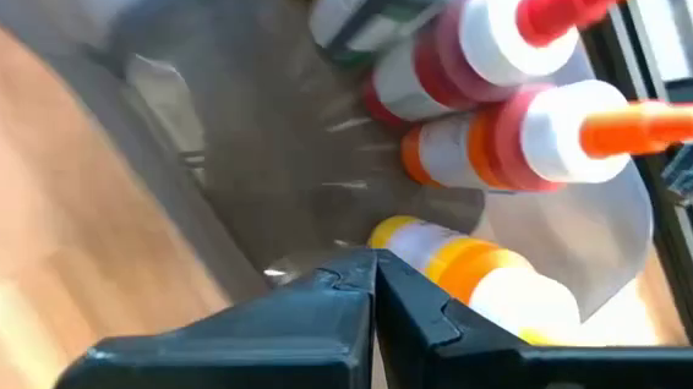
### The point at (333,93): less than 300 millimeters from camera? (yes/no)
Yes.

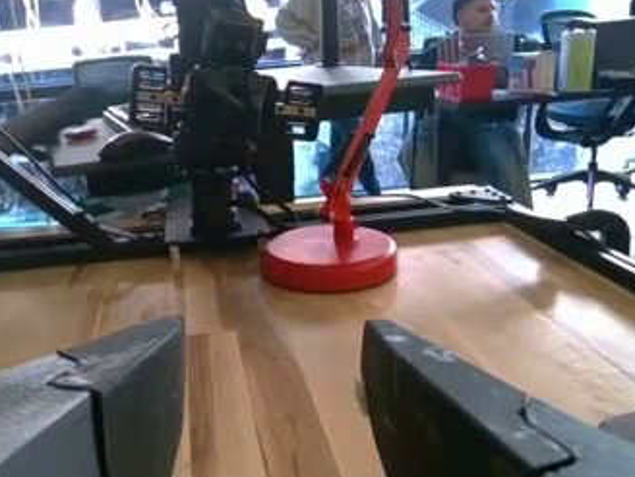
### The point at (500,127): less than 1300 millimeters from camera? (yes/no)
No.

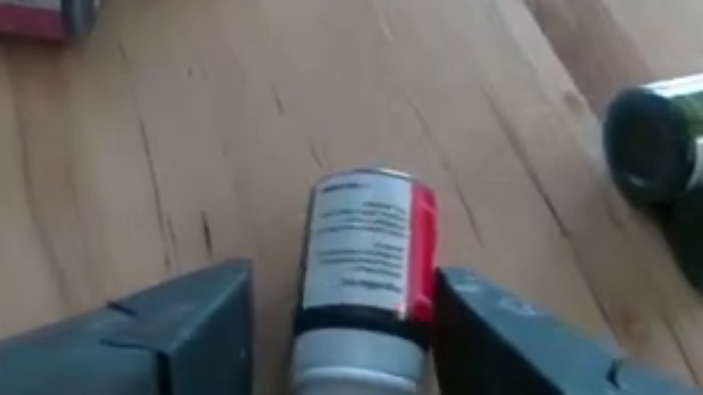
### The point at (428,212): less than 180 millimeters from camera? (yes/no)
Yes.

